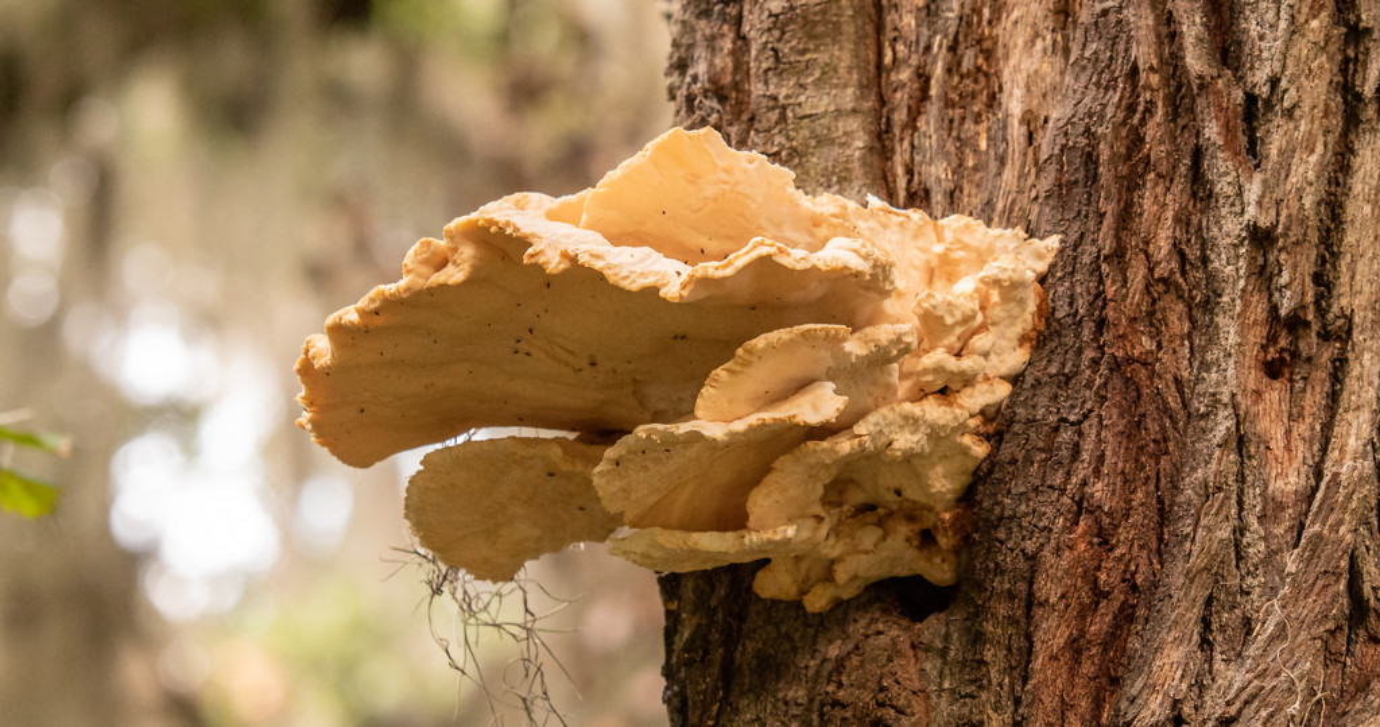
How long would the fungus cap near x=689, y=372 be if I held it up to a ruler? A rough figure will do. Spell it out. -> twenty-seven centimetres
